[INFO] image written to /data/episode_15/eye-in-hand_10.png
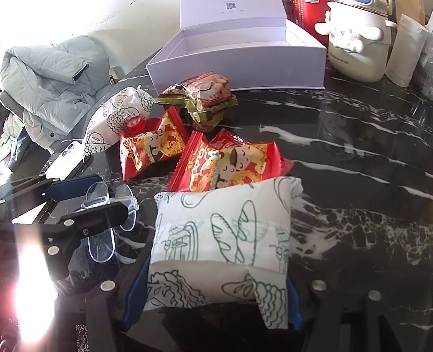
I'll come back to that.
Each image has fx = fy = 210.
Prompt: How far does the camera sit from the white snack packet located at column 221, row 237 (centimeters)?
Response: 8.0 centimetres.

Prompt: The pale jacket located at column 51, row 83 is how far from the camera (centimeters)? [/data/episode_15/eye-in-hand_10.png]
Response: 56.5 centimetres.

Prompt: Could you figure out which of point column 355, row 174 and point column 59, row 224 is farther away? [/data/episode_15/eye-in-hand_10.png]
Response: Point column 355, row 174.

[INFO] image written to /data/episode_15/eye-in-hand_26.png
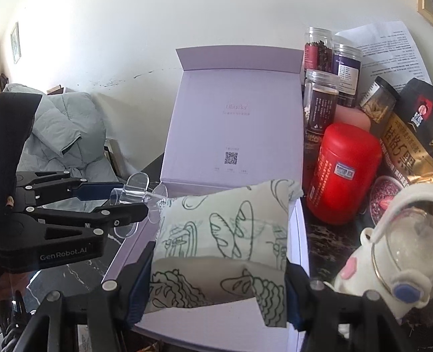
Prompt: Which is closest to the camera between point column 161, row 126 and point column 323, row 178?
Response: Point column 323, row 178.

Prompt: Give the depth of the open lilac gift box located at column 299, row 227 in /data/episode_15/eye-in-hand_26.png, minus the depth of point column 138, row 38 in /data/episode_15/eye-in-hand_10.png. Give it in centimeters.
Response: -42.1 centimetres.

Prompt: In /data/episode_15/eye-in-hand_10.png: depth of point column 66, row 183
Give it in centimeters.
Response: 15.4 centimetres.

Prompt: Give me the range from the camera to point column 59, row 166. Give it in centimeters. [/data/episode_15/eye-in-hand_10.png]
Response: 22.4 centimetres.

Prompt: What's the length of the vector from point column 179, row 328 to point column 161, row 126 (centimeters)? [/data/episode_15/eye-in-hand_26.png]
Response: 62.2 centimetres.

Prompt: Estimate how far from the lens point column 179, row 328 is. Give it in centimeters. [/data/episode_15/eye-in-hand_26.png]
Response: 19.0 centimetres.

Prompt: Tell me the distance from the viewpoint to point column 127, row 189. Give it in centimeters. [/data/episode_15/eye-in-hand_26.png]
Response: 20.5 centimetres.

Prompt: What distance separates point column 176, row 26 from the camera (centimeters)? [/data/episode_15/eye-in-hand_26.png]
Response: 45.6 centimetres.

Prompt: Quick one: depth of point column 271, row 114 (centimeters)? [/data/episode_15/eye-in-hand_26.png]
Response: 31.8 centimetres.

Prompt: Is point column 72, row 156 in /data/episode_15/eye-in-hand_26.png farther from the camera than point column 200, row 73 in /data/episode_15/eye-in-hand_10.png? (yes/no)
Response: Yes.

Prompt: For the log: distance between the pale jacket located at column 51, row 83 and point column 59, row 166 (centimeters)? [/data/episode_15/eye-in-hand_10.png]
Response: 67.1 centimetres.

